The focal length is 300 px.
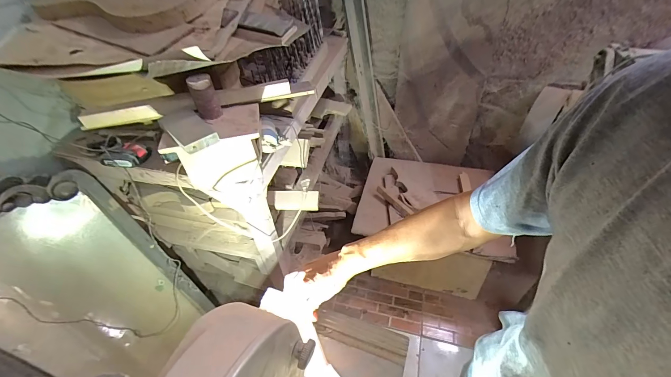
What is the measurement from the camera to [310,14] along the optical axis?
3.525 feet

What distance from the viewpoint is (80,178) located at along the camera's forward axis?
2.566 ft

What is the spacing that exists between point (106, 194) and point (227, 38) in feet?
1.857

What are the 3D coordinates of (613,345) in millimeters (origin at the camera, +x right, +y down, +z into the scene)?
(201, 113, 214)

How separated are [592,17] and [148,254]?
1.814m

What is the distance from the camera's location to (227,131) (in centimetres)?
60.4

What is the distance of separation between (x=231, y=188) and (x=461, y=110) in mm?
1235

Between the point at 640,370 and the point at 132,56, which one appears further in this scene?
the point at 132,56

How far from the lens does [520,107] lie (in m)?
1.457

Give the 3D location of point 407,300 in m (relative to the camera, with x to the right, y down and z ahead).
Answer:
(0.329, 0.516, 1.361)

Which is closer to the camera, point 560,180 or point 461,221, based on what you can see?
point 560,180

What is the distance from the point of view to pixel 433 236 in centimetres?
46.3

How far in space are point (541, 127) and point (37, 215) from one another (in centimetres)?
212.2

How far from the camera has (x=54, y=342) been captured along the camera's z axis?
783 mm

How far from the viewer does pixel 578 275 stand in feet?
0.786

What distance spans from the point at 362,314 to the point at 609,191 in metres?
1.255

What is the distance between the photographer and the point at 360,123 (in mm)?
1650

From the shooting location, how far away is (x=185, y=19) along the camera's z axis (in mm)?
650

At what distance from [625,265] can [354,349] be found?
1.487 feet

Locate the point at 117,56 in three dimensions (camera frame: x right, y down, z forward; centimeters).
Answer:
(-44.9, -27.2, 61.2)

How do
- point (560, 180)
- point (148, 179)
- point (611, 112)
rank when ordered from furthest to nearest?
1. point (148, 179)
2. point (560, 180)
3. point (611, 112)

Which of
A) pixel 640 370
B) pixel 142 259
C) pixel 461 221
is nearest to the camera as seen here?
pixel 640 370
